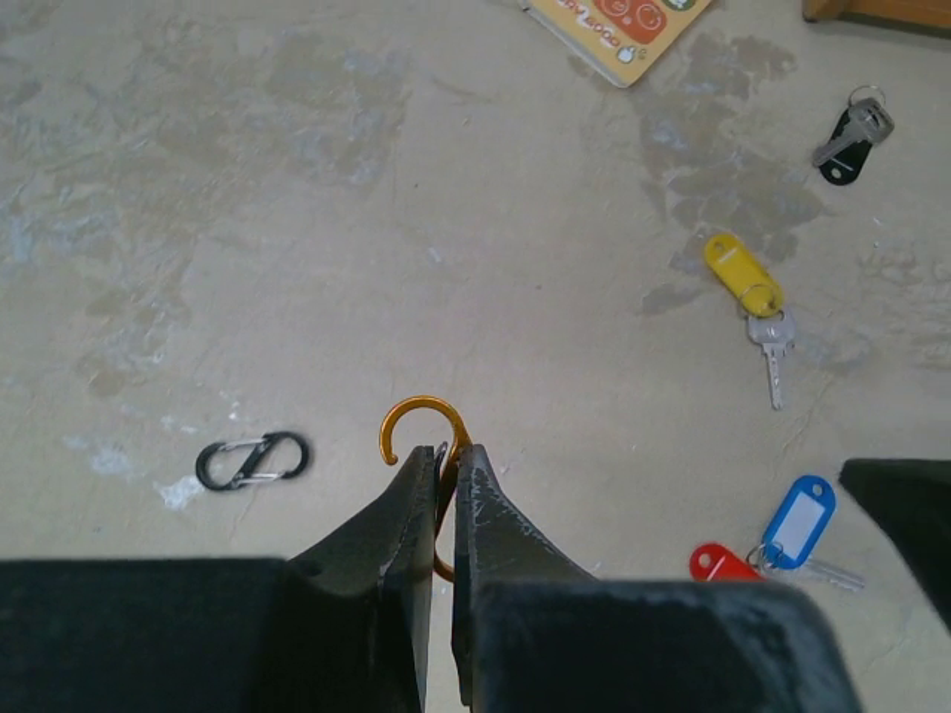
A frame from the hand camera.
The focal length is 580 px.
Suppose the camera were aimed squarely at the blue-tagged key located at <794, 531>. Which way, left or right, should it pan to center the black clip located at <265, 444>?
Left
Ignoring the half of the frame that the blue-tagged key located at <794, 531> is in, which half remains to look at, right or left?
Left
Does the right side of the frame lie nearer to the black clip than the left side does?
No
